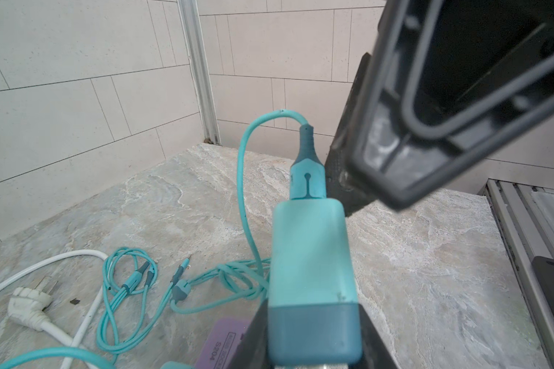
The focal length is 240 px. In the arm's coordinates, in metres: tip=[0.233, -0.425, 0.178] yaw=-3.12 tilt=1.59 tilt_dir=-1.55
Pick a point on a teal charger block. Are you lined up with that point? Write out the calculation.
Teal charger block: pixel (312, 270)
Going straight down, the gripper lands at: (305, 312)
Gap right in the picture ~ 0.003 m
Gap up in the picture ~ -0.008 m (measured parallel to the ground, though from here the point appears above the landing spot)
Picture right, in the arm's axes = (cos(yaw), sin(yaw)) = (cos(-3.12), sin(-3.12)) = (-1.000, -0.022)
Picture up, in the arm's axes = (-sin(yaw), cos(yaw)) = (0.022, -1.000)
Move = gap right * picture right + gap up * picture up = 0.003 * (-1.000, -0.022) + (-0.008) * (0.022, -1.000) = (-0.003, 0.008) m
Target = tip + move = (0.233, -0.425) + (-0.003, 0.008) = (0.230, -0.417) m
Length of the move = sqrt((-0.003)**2 + 0.008**2) = 0.009 m
Lined up (within 0.02 m)? 0.009 < 0.02, so yes
